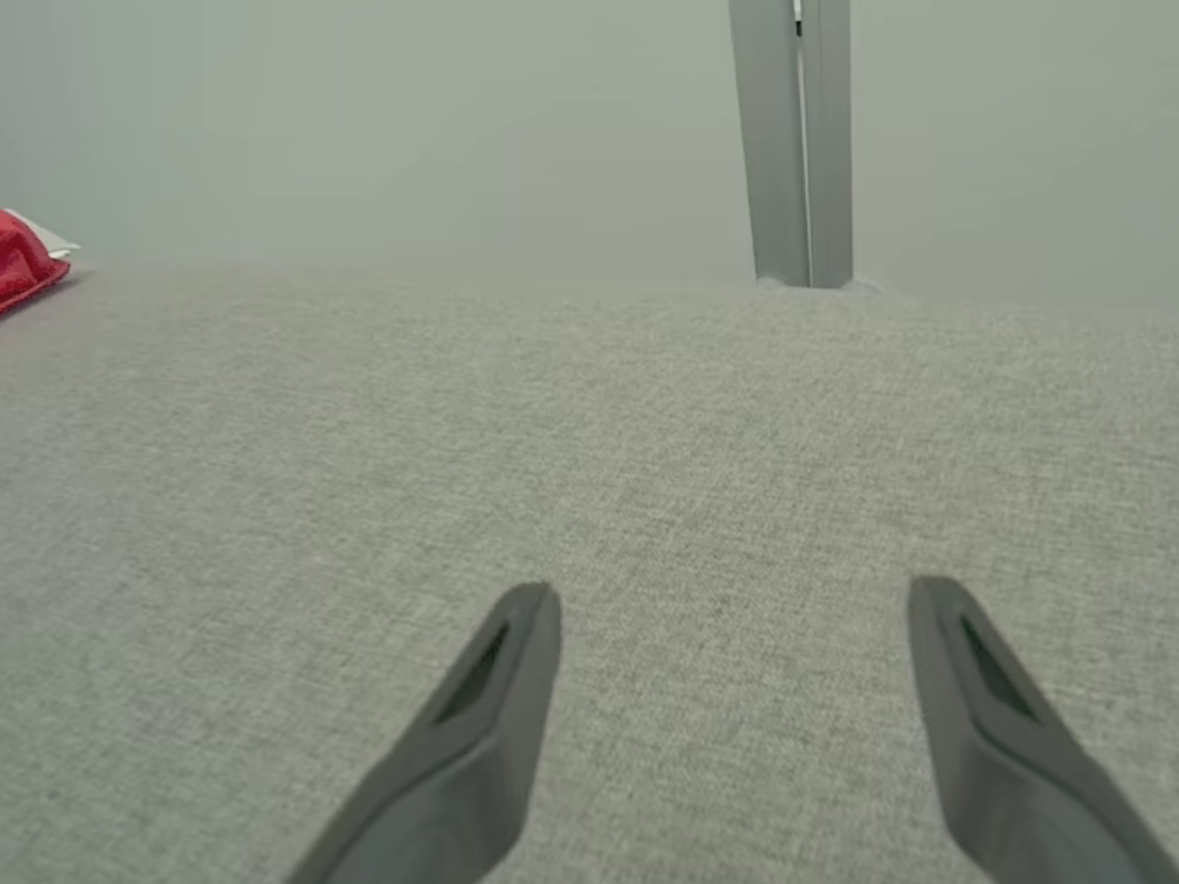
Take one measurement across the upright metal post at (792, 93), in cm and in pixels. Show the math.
Physical size ≈ 7.0 cm
Endpoints: (739, 94), (851, 93)
Apparent size = sqrt((851 - 739)^2 + (94 - 93)^2) = 112 px
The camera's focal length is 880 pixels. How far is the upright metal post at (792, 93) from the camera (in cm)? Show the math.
Distance = focal length * physical size / apparent size = 880 * 7.0 / 112 = 55.0 cm
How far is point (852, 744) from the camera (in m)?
0.14
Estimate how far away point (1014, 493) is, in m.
0.18
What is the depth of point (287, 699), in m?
0.16
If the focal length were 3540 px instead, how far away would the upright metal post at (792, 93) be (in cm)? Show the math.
Distance = focal length * physical size / apparent size = 3540 * 7.0 / 112 = 221.2 cm
